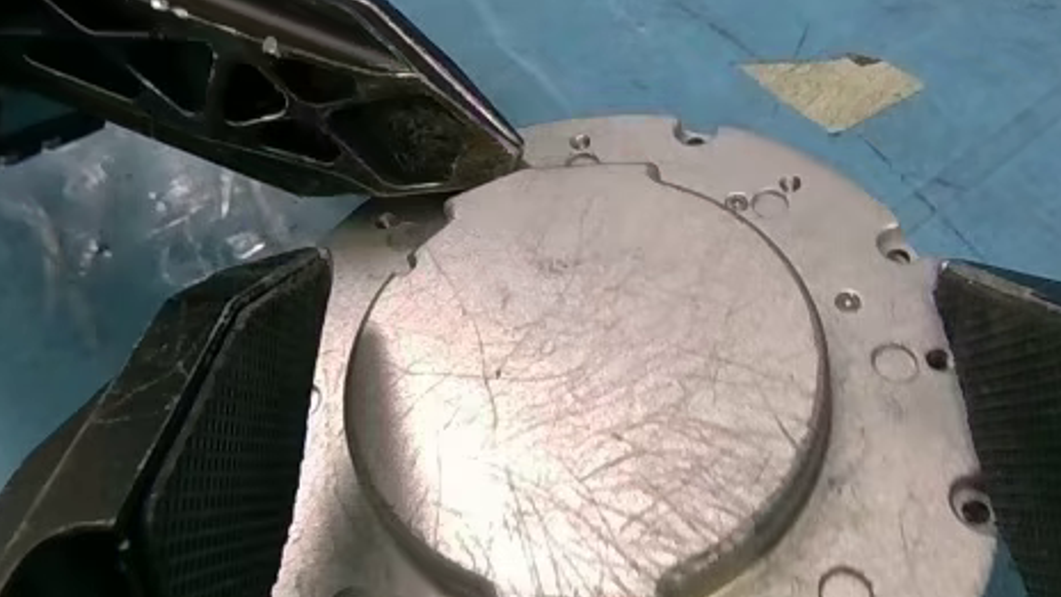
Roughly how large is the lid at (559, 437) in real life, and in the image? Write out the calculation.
Real size ≈ 5.3 cm
Edges: (448, 594), (722, 210)
Size in pixels = √((722 − 448)² + (594 − 210)²) = 472 px
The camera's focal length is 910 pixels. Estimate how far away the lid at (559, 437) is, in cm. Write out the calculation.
Depth = focal length × real size / size in pixels = 910 × 5.3 / 472 = 10.2 cm
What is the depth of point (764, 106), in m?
0.19
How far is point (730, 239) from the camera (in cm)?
10.8
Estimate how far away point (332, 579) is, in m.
0.09
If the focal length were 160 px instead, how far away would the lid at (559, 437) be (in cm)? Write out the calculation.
Depth = focal length × real size / size in pixels = 160 × 5.3 / 472 = 1.8 cm
